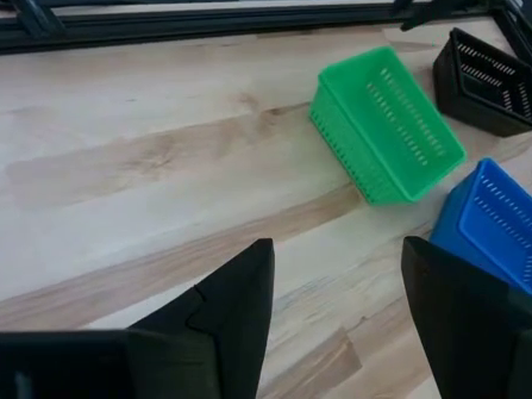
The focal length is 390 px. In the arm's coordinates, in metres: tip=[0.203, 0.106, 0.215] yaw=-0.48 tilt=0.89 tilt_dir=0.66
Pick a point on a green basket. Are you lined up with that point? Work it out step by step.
Green basket: pixel (374, 113)
Going straight down, the gripper lands at: (180, 327)
Gap right in the picture: about 0.191 m
Gap up in the picture: about 0.247 m
Picture right, in the arm's axes = (cos(yaw), sin(yaw)) = (cos(-0.48), sin(-0.48)) = (0.887, -0.462)
Picture up, in the arm's axes = (-sin(yaw), cos(yaw)) = (0.462, 0.887)
Move = gap right * picture right + gap up * picture up = 0.191 * (0.887, -0.462) + 0.247 * (0.462, 0.887) = (0.284, 0.131) m
Goal = tip + move = (0.203, 0.106) + (0.284, 0.131) = (0.487, 0.237) m
Length of the move = sqrt(0.284^2 + 0.131^2) = 0.313 m
Lined up (within 0.02 m)? 0.313 >= 0.02, so no
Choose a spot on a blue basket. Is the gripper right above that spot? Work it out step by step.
Blue basket: pixel (498, 230)
Going straight down, the gripper lands at: (180, 327)
Gap right in the picture: about 0.361 m
Gap up in the picture: about 0.125 m
Picture right, in the arm's axes = (cos(yaw), sin(yaw)) = (cos(-0.48), sin(-0.48)) = (0.887, -0.462)
Picture up, in the arm's axes = (-sin(yaw), cos(yaw)) = (0.462, 0.887)
Move = gap right * picture right + gap up * picture up = 0.361 * (0.887, -0.462) + 0.125 * (0.462, 0.887) = (0.378, -0.056) m
Goal = tip + move = (0.203, 0.106) + (0.378, -0.056) = (0.581, 0.050) m
Length of the move = sqrt(0.378^2 + (-0.056)^2) = 0.382 m
Lined up (within 0.02 m)? 0.382 >= 0.02, so no
